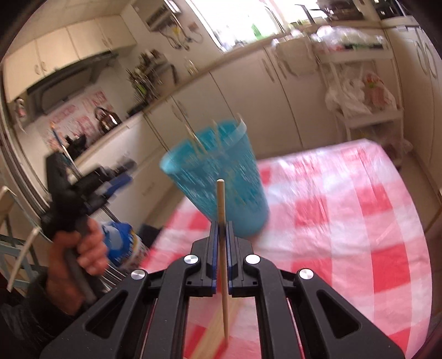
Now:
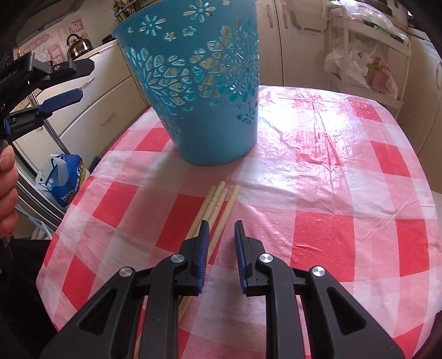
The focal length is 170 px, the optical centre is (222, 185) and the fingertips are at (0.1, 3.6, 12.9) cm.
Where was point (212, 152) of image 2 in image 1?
[237, 230]
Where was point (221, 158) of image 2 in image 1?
[243, 233]
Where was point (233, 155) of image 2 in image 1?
[251, 230]
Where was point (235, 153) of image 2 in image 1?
[252, 229]
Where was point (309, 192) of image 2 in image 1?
[301, 248]
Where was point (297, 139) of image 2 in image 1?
[296, 209]
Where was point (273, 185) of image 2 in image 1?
[278, 247]
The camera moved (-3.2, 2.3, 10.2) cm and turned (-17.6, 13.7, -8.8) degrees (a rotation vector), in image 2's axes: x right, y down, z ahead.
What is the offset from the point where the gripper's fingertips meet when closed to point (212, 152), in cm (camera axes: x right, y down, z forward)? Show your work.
In image 1: (237, 230)
Lens distortion: too large to triangulate
Estimated depth ≈ 16.4 cm
Right of the camera = (x - centre x) · depth / focal length = (212 - 222) · 16.4 / 170 = -1.0 cm
Down from the camera = (y - centre y) · depth / focal length = (152 - 185) · 16.4 / 170 = -3.2 cm
Offset = (right, down, depth) - fingertips = (-1.0, -3.2, 16.4) - (0.1, 3.6, 12.9) = (-1.1, -6.8, 3.5) cm
Would closing now pinch that exact spot? no
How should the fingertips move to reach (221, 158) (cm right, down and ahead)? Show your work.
In image 1: (243, 233)
Lens distortion: too large to triangulate
Estimated depth ≈ 17.1 cm
Right of the camera = (x - centre x) · depth / focal length = (221 - 222) · 17.1 / 170 = -0.1 cm
Down from the camera = (y - centre y) · depth / focal length = (158 - 185) · 17.1 / 170 = -2.7 cm
Offset = (right, down, depth) - fingertips = (-0.1, -2.7, 17.1) - (0.1, 3.6, 12.9) = (-0.2, -6.3, 4.2) cm
Would closing now pinch that exact spot? no
